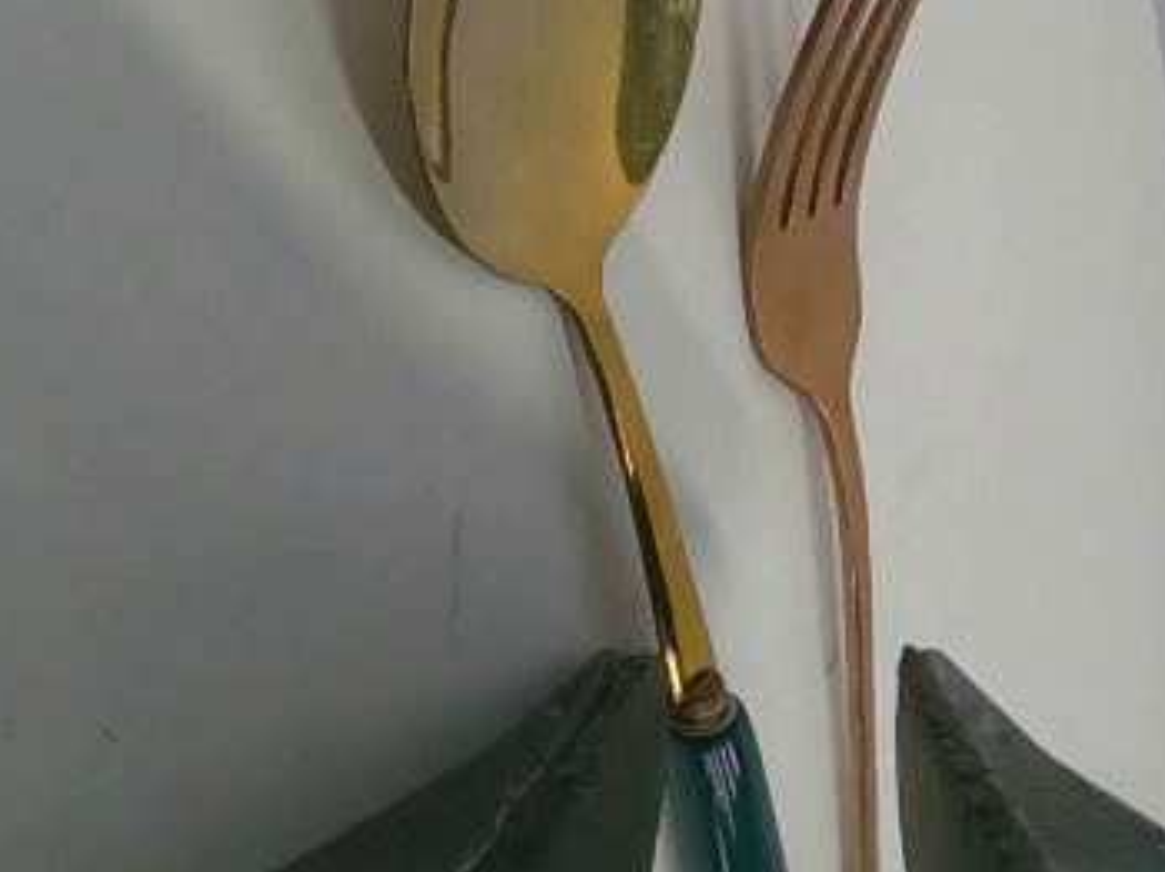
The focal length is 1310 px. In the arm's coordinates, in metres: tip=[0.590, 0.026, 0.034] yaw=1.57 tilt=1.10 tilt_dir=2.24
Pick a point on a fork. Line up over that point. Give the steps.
Fork: pixel (803, 304)
Where the gripper would land: (701, 656)
Offset right in the image ~ 0.025 m
Offset up in the image ~ 0.039 m
Image right, in the arm's axes = (cos(yaw), sin(yaw)) = (cos(1.57), sin(1.57)) = (0.001, 1.000)
Image up, in the arm's axes = (-sin(yaw), cos(yaw)) = (-1.000, 0.001)
Move = offset right * image right + offset up * image up = 0.025 * (0.001, 1.000) + 0.039 * (-1.000, 0.001) = (-0.039, 0.025) m
Target = tip + move = (0.590, 0.026) + (-0.039, 0.025) = (0.551, 0.051) m
Length of the move = sqrt((-0.039)**2 + 0.025**2) = 0.046 m
Lined up before moving (within 0.02 m)? 0.046 >= 0.02, so no
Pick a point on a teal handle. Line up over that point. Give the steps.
Teal handle: pixel (720, 787)
Where the gripper would land: (701, 656)
Offset right in the image ~ 0.002 m
Offset up in the image ~ -0.017 m
Image right, in the arm's axes = (cos(yaw), sin(yaw)) = (cos(1.57), sin(1.57)) = (0.001, 1.000)
Image up, in the arm's axes = (-sin(yaw), cos(yaw)) = (-1.000, 0.001)
Move = offset right * image right + offset up * image up = 0.002 * (0.001, 1.000) + (-0.017) * (-1.000, 0.001) = (0.017, 0.002) m
Target = tip + move = (0.590, 0.026) + (0.017, 0.002) = (0.607, 0.028) m
Length of the move = sqrt(0.017**2 + 0.002**2) = 0.017 m
Lined up before moving (within 0.02 m)? 0.017 < 0.02, so yes
